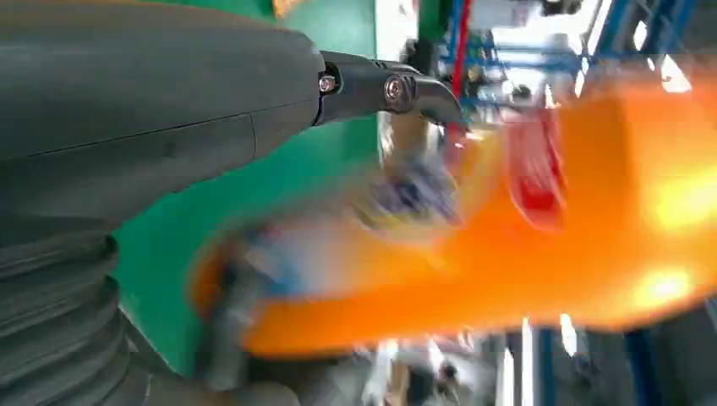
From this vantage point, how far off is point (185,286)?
37.4 centimetres
